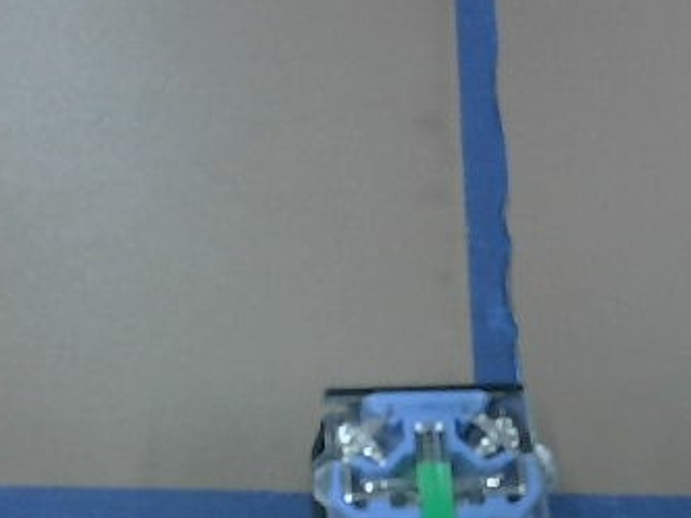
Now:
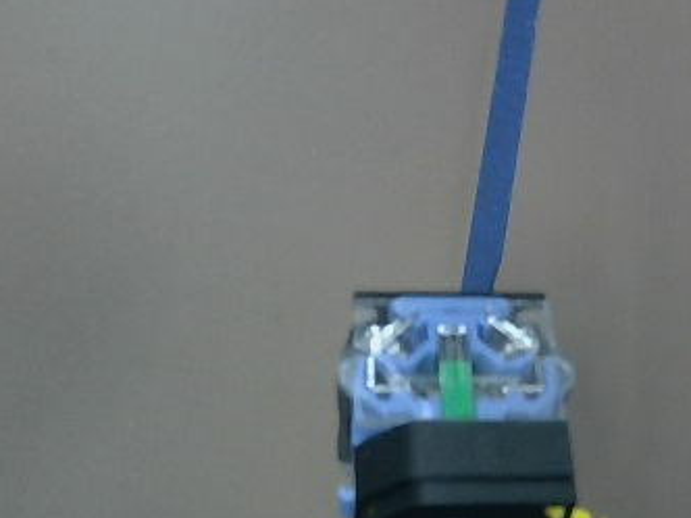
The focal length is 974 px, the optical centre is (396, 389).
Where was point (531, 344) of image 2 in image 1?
moved
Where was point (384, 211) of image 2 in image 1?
[358, 13]
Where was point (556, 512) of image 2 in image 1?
moved
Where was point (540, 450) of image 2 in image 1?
moved
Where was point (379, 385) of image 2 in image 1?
moved
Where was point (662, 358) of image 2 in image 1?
out of view
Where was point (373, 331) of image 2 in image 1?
moved
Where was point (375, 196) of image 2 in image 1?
[346, 1]
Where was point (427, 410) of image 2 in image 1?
moved
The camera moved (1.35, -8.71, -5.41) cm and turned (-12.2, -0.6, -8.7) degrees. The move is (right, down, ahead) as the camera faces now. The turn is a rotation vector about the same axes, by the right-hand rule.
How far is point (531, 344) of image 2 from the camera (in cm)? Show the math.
Match in image 1: it moved, so can't triangulate
Depth: about 15.6 cm
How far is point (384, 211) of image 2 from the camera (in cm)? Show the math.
Match in image 1: (358, 13)
Lens distortion: small
Corrected for the turn = (358, 13) rotated by (12.2, 0.6, 8.7) degrees = (445, -251)
Disparity in y = -251 - 211 = -462 px
Pixels from centre = -251 - 389 = -640 px
Depth = (focal length * move down - pixels from centre * move ahead) / disparity = (974 * (-8.71) - (-640) * (-5.41)) / (-462) = (-8483.54 - 3462.4) / (-462) = -11945.94 / (-462) = 25.9 cm
